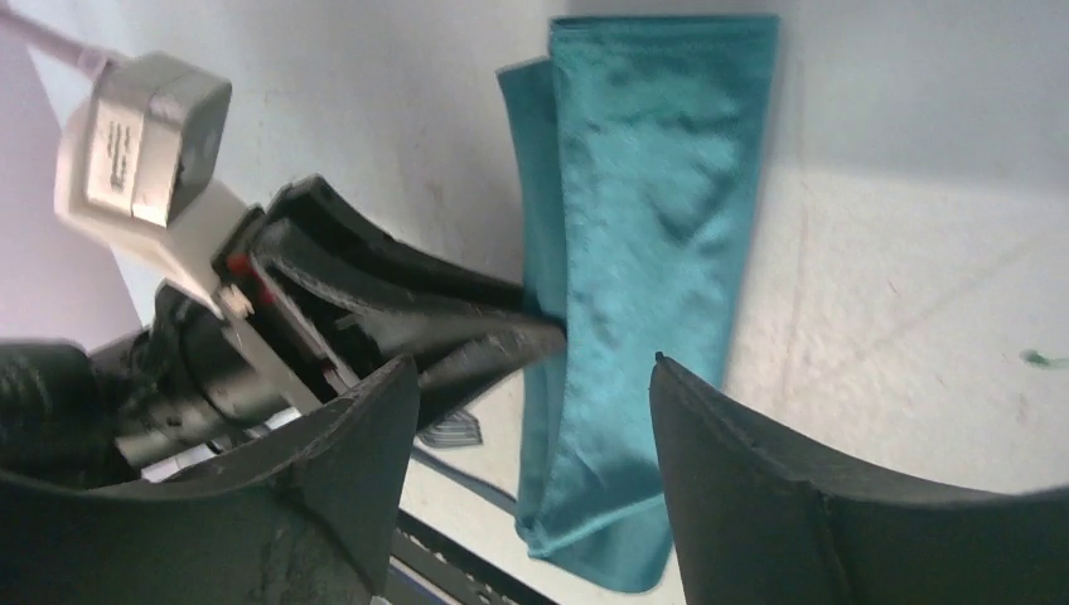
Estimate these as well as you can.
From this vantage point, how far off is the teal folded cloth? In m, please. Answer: 0.182m
